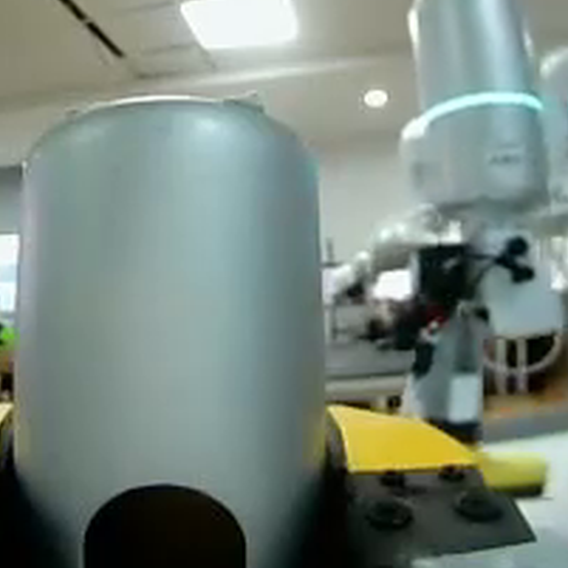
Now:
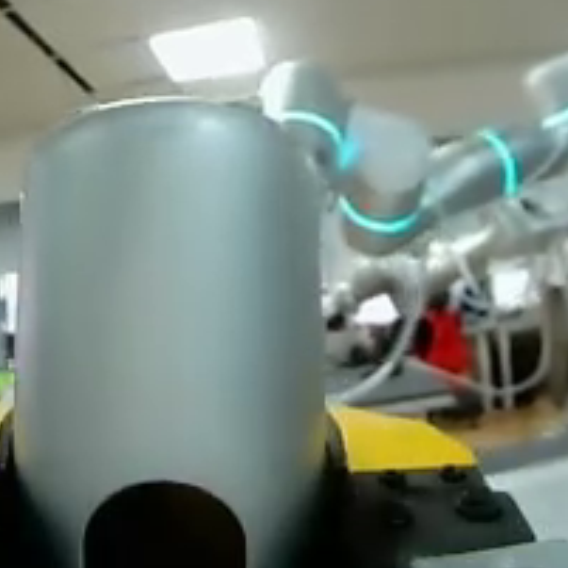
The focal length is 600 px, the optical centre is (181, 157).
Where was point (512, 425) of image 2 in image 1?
[525, 409]
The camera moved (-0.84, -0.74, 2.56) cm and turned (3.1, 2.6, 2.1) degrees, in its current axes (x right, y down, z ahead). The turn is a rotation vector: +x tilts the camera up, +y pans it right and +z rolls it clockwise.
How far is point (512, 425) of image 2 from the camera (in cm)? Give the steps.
Match in image 1: (525, 409)
Lens distortion: too large to triangulate
Depth ~ 325.5 cm
